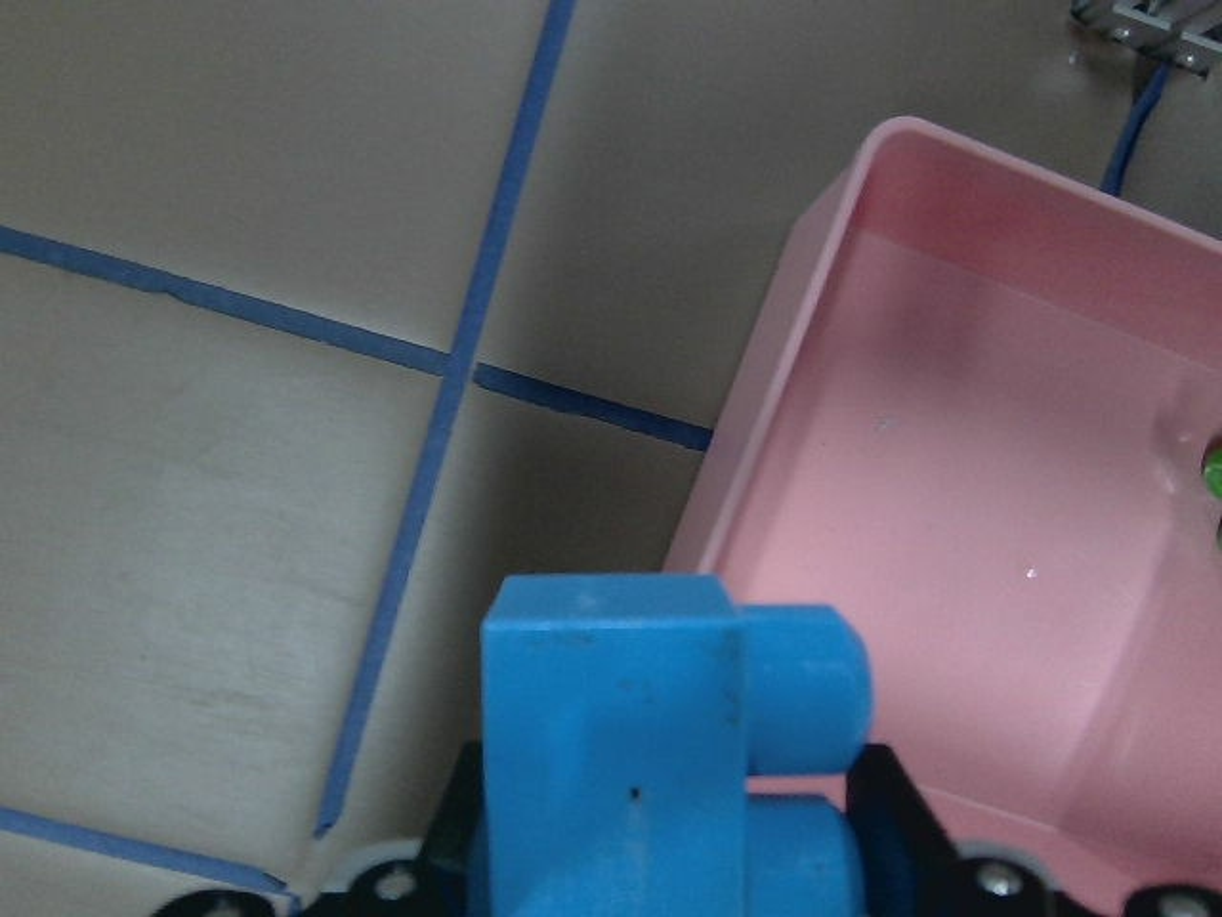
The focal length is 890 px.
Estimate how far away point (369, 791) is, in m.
0.387
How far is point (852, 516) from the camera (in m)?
0.385
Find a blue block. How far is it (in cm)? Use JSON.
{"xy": [611, 747], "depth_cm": 12.2}
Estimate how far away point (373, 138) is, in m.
0.359
